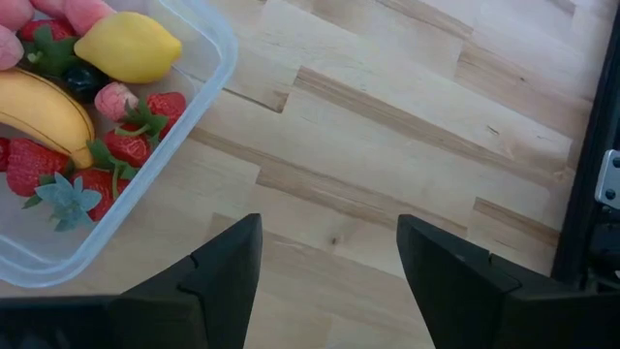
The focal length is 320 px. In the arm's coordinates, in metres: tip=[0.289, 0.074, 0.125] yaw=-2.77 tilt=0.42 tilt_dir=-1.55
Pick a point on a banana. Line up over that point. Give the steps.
Banana: at (40, 111)
Going straight down, the gripper lands at: (295, 205)
Offset right in the image ≈ -0.156 m
Offset up in the image ≈ 0.057 m
Image right, in the arm's axes = (cos(yaw), sin(yaw)) = (cos(-2.77), sin(-2.77)) = (-0.932, -0.363)
Image up, in the arm's axes = (-sin(yaw), cos(yaw)) = (0.363, -0.932)
Move = offset right × image right + offset up × image up = -0.156 × (-0.932, -0.363) + 0.057 × (0.363, -0.932) = (0.166, 0.004) m
Goal = tip + move = (0.289, 0.074) + (0.166, 0.004) = (0.455, 0.078) m
Distance to move = √(0.166² + 0.004²) = 0.166 m
Lined up before moving (within 0.02 m)? 0.166 ≥ 0.02, so no
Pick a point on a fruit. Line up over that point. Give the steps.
Fruit: at (128, 45)
Going straight down, the gripper lands at: (295, 205)
Offset right in the image ≈ -0.109 m
Offset up in the image ≈ 0.100 m
Image right, in the arm's axes = (cos(yaw), sin(yaw)) = (cos(-2.77), sin(-2.77)) = (-0.932, -0.363)
Image up, in the arm's axes = (-sin(yaw), cos(yaw)) = (0.363, -0.932)
Move = offset right × image right + offset up × image up = -0.109 × (-0.932, -0.363) + 0.100 × (0.363, -0.932) = (0.138, -0.054) m
Goal = tip + move = (0.289, 0.074) + (0.138, -0.054) = (0.427, 0.020) m
Distance to move = √(0.138² + (-0.054)²) = 0.148 m
Lined up before moving (within 0.02 m)? 0.148 ≥ 0.02, so no
